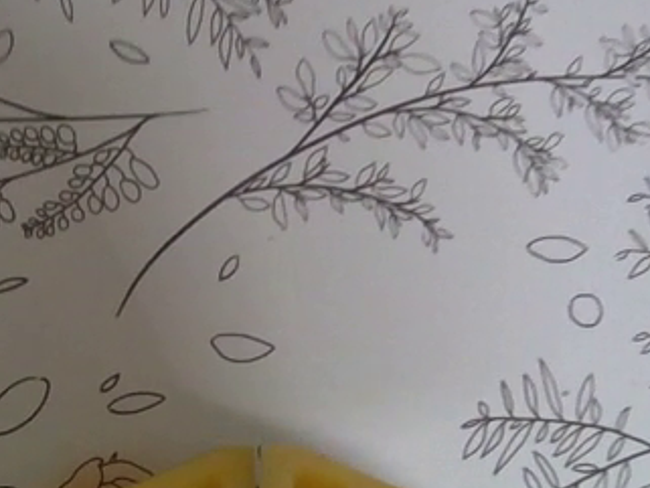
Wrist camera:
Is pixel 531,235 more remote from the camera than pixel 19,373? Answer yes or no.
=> yes
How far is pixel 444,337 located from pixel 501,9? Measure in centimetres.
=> 5.6
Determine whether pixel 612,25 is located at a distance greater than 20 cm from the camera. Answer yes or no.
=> no
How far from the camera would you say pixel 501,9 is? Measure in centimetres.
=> 13.5
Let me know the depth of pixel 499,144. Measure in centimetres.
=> 13.2
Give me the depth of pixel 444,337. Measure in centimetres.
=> 12.5
